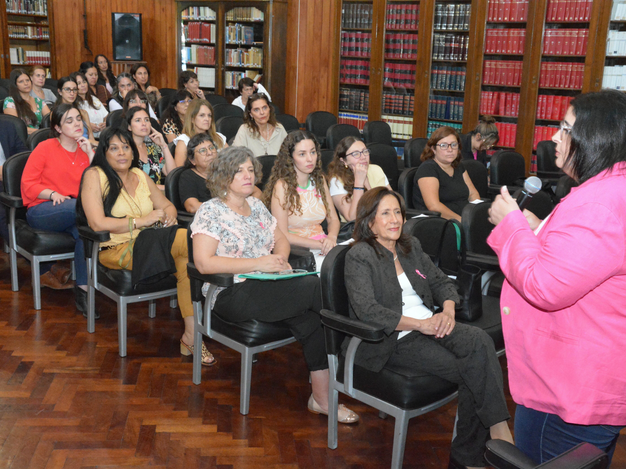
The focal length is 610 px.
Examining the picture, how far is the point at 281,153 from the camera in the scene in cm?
361

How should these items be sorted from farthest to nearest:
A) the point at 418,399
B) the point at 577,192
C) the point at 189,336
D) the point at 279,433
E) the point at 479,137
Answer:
1. the point at 479,137
2. the point at 189,336
3. the point at 279,433
4. the point at 418,399
5. the point at 577,192

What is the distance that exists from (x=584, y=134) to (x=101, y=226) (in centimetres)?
265

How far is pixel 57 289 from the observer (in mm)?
4232

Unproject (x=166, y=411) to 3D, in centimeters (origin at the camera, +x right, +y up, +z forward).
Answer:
(-67, -81, 278)

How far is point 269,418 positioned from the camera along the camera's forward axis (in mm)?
2780

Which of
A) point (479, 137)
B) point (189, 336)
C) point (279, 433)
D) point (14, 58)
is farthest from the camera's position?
point (14, 58)

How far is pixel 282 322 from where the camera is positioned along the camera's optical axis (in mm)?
2741

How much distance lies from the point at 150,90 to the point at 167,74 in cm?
261

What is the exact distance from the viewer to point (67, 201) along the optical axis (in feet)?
12.6

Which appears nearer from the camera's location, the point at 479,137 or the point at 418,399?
the point at 418,399

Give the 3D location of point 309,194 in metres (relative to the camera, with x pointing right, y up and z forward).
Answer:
(-0.02, 0.24, 3.64)

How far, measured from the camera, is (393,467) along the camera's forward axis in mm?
2279

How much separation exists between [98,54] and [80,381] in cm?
772

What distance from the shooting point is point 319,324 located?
2.74 metres

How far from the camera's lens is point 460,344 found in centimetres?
231

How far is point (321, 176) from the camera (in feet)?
12.2

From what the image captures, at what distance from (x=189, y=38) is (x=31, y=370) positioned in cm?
769

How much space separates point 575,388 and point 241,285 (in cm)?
167

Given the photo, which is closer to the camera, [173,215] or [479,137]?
[173,215]

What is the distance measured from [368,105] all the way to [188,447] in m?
6.50

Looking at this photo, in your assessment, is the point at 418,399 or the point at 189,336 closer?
the point at 418,399

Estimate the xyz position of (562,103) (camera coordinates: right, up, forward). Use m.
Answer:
(2.76, 1.45, 6.78)
